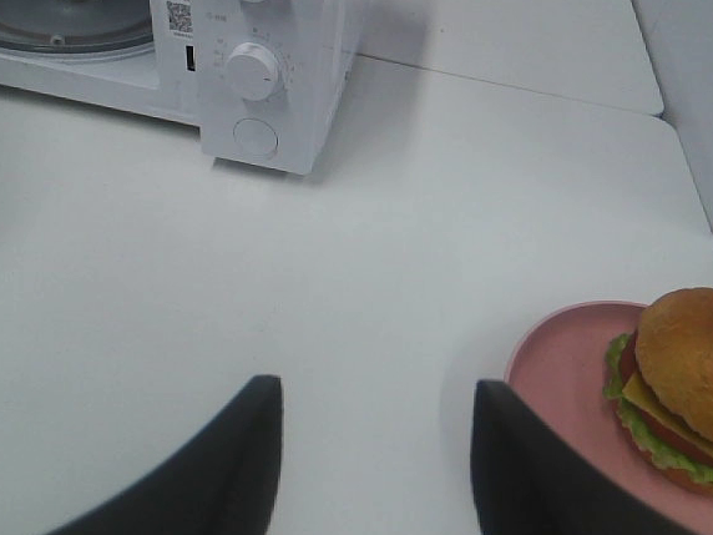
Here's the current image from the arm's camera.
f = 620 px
- the round button seen at (253, 135) width estimate: 3.5 centimetres
- the round button seen at (253, 135) range from camera: 49.7 centimetres
- larger camera distance the pink plate or the burger: The pink plate
- line length the microwave seen at (246, 62) to the pink plate seen at (555, 369): 29.9 centimetres
